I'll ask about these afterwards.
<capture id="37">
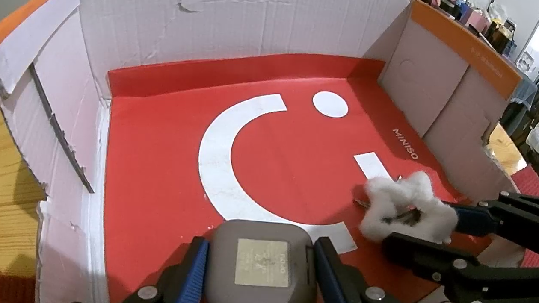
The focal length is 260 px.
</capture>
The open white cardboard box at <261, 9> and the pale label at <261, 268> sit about 17.4 cm from each other.
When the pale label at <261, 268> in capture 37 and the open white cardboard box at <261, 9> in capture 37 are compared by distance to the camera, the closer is the pale label.
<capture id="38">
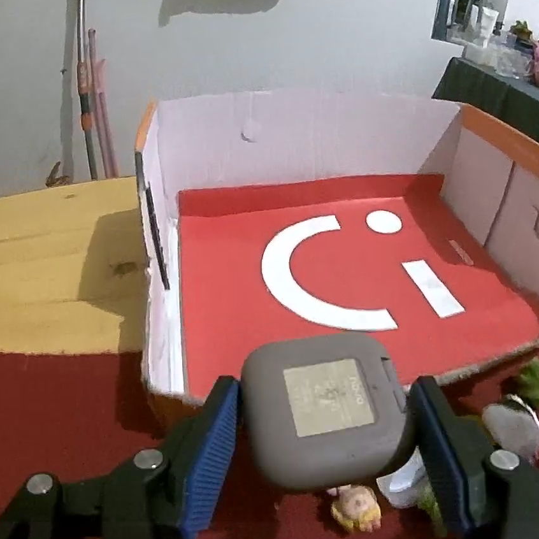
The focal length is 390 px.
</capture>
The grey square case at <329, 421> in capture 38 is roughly 4.7 cm across.
